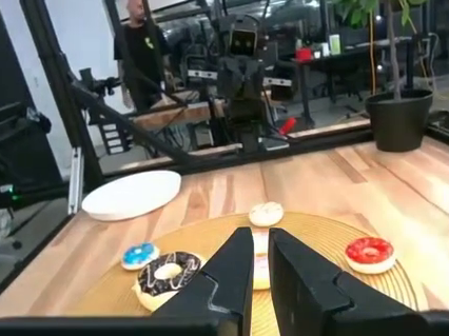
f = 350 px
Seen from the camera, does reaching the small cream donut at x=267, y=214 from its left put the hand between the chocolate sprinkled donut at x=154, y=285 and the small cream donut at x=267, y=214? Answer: yes
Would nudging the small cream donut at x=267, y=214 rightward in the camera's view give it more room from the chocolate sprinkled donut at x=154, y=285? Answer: yes
